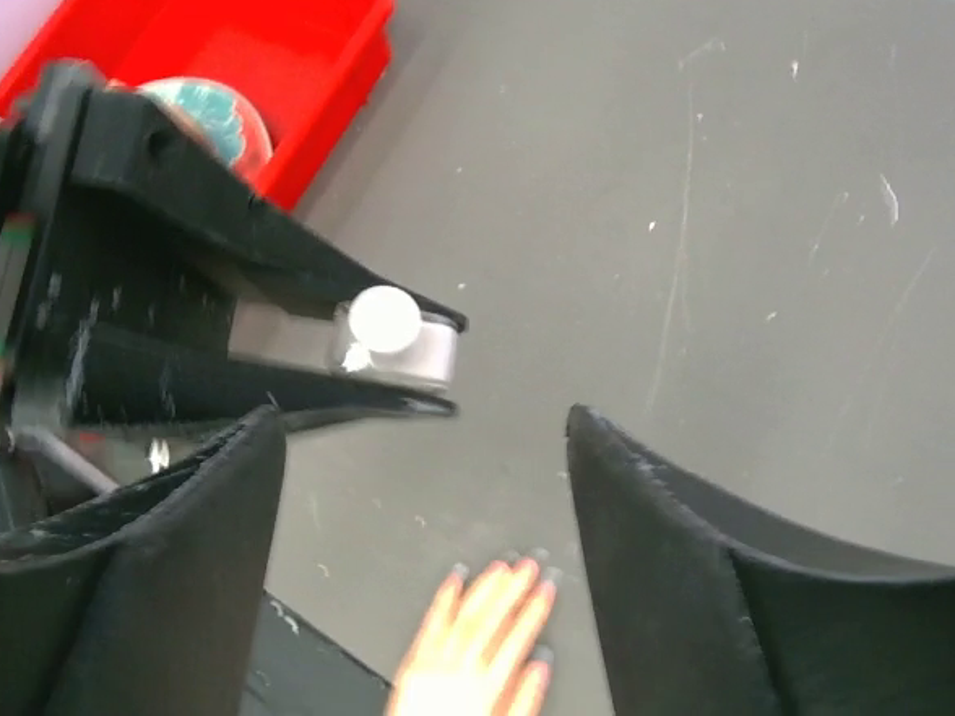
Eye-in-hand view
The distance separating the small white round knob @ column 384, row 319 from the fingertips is 1.0 in.
